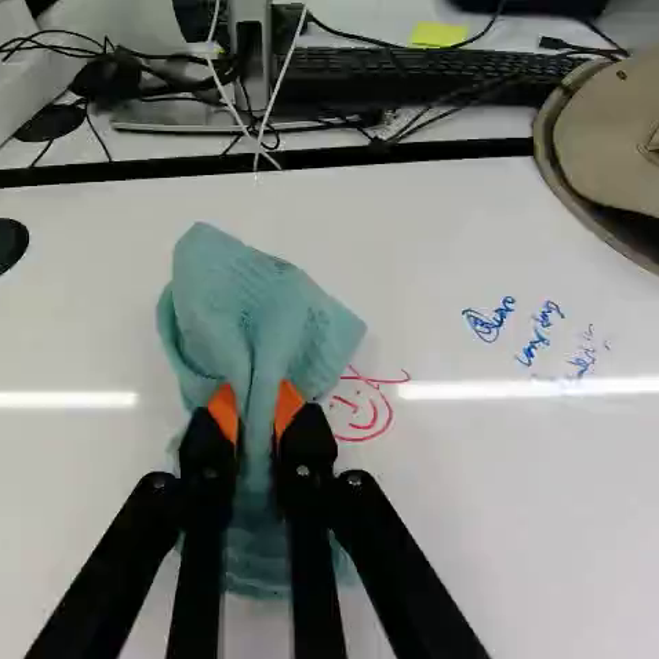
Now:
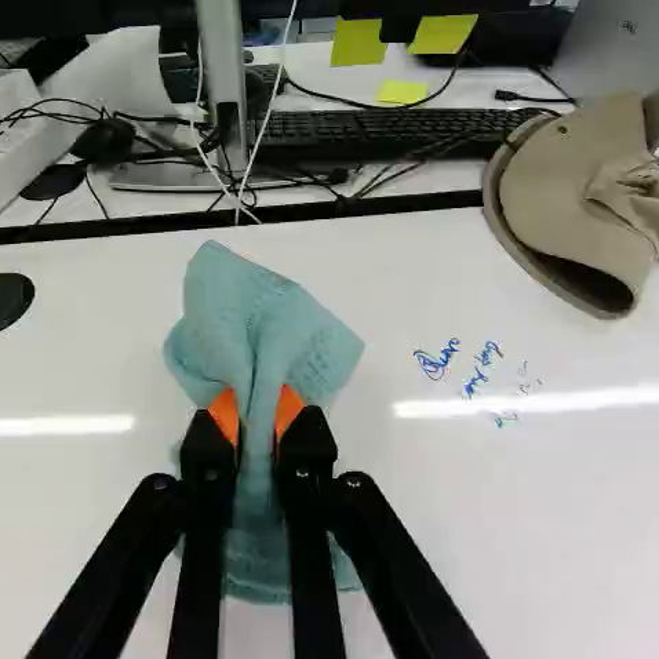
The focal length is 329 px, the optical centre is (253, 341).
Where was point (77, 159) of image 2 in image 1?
[77, 97]
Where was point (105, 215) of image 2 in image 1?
[108, 157]
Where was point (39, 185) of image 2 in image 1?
[35, 125]
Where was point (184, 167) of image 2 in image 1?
[197, 105]
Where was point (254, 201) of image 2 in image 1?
[276, 144]
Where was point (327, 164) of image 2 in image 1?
[359, 104]
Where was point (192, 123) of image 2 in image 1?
[205, 60]
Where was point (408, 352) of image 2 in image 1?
[456, 311]
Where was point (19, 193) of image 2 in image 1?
[14, 134]
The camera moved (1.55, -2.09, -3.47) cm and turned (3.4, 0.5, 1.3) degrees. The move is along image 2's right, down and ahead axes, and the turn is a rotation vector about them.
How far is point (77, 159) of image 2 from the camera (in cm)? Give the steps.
Match in image 1: (77, 97)
Lens distortion: small
With the camera's turn undone = (77, 97) rotated by (-3.4, -0.5, -1.3) degrees = (75, 129)
Shift in y = 129 - 159 = -30 px
Pixels from centre = 129 - 341 = -212 px
Depth = (focal length * move down - pixels from centre * move ahead) / shift = (329 * (-2.09) - (-212) * (-3.47)) / (-30) = (-687.61 - 735.64) / (-30) = -1423.25 / (-30) = 47.4 cm
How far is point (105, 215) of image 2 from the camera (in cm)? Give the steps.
Match in image 1: (108, 157)
Lens distortion: small
With the camera's turn undone = (108, 157) rotated by (-3.4, -0.5, -1.3) degrees = (105, 184)
Shift in y = 184 - 215 = -31 px
Pixels from centre = 184 - 341 = -157 px
Depth = (focal length * move down - pixels from centre * move ahead) / shift = (329 * (-2.09) - (-157) * (-3.47)) / (-31) = (-687.61 - 544.79) / (-31) = -1232.4 / (-31) = 39.8 cm
